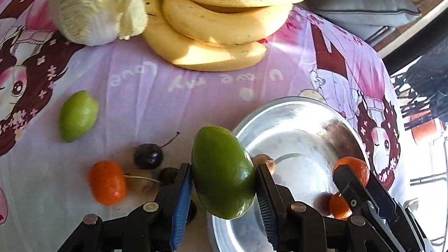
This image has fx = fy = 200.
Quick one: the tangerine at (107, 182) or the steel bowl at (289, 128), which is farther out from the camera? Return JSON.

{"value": "steel bowl"}

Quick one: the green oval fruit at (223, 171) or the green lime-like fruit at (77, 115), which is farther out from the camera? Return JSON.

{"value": "green lime-like fruit"}

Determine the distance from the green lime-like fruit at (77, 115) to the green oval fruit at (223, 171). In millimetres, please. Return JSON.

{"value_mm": 148}

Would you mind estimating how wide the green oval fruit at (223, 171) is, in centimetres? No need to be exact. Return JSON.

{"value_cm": 4}

